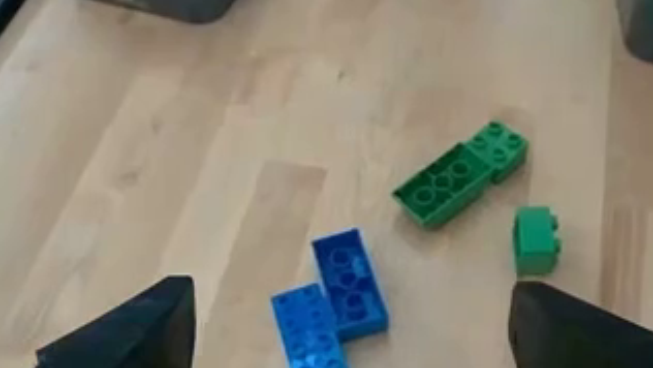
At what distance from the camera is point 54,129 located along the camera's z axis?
0.54m

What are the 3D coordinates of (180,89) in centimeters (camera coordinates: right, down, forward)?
(-12.1, -7.8, 55.3)

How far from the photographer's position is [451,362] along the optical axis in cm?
39.8

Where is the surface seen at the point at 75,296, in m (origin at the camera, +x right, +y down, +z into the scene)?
(-0.173, 0.078, 0.449)

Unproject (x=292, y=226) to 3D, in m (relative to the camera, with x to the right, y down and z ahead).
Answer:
(-0.024, 0.030, 0.465)

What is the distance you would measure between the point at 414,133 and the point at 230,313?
0.619ft

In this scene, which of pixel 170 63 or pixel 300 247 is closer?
pixel 300 247

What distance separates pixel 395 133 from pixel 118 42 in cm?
27.1

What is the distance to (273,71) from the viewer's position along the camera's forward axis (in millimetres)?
553

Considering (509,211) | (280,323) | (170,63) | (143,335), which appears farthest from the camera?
(170,63)

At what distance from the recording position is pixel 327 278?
0.42 meters

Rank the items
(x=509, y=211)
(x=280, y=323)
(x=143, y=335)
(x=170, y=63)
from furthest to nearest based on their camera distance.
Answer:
(x=170, y=63) → (x=509, y=211) → (x=280, y=323) → (x=143, y=335)

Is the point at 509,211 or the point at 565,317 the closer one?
the point at 565,317

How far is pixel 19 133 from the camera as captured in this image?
54.3cm

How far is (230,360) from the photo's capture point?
0.41 metres

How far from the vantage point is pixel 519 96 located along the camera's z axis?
1.675 ft

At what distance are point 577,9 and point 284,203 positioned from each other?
0.953ft

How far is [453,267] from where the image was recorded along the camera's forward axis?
434mm

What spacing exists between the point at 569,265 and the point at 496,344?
0.07 meters

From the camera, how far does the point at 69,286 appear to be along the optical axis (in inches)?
17.92

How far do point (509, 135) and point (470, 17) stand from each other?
5.72 inches

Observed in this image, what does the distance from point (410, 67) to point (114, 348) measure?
483 mm
